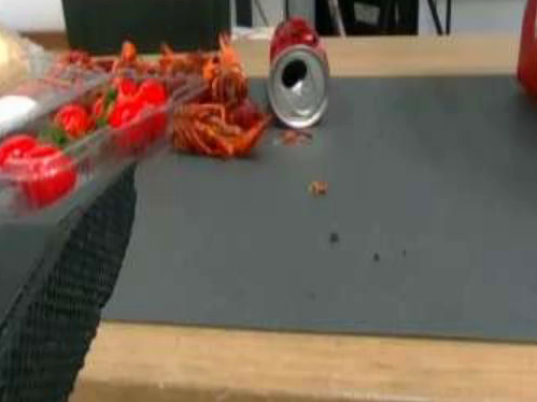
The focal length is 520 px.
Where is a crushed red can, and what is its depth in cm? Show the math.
Pixel: (300, 71)
Edges: (269, 73), (329, 73)
Size in pixels = 329 - 269 = 60 px
Real size ≈ 5.2 cm
Distance from the camera = focal length * real size / size in pixels = 520 * 5.2 / 60 = 45.1 cm
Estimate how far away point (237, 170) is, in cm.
38.1
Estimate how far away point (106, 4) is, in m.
0.75
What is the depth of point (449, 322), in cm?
22.5
